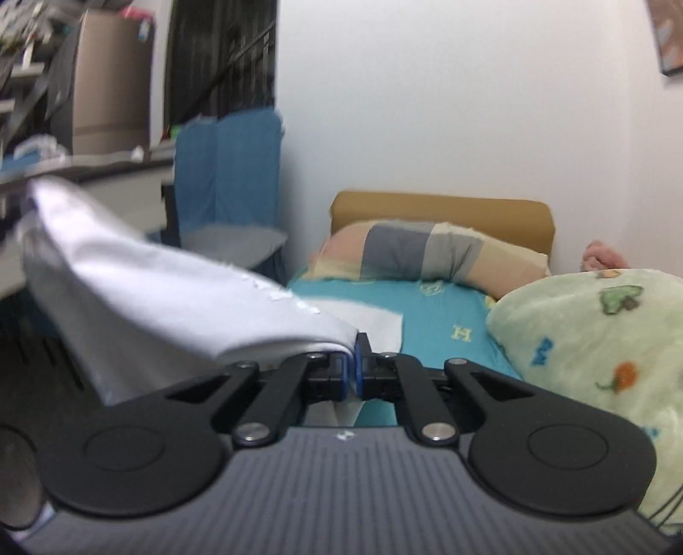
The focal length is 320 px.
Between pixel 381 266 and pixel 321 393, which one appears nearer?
pixel 321 393

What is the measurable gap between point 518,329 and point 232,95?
167.1cm

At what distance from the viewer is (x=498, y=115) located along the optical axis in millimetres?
989

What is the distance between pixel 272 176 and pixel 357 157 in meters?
0.35

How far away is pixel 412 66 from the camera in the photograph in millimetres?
1035

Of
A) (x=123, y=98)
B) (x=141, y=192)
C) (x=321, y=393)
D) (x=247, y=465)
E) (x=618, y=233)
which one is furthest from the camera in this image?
(x=123, y=98)

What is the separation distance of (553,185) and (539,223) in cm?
18.8

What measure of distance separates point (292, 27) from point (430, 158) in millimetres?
872

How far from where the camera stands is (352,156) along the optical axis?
1240 mm

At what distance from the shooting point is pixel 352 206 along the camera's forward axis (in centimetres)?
115.2

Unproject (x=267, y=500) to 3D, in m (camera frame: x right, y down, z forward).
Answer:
(-0.012, 0.037, 0.038)

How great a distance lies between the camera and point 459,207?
3.471 ft

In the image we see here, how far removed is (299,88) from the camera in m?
1.22

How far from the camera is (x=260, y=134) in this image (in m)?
1.15

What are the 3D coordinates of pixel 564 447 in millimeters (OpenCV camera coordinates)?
(42, 36, 44)

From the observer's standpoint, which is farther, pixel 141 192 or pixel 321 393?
pixel 141 192

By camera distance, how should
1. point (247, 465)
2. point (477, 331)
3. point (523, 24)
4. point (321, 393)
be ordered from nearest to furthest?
point (247, 465) → point (321, 393) → point (477, 331) → point (523, 24)

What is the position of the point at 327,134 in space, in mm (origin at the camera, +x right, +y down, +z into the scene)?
(-83, -548, 1246)

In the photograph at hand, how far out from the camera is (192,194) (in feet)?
4.73

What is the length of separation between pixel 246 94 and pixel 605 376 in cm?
174.2

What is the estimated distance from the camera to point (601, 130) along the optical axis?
0.84m

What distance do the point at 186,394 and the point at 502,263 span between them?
2.668 ft
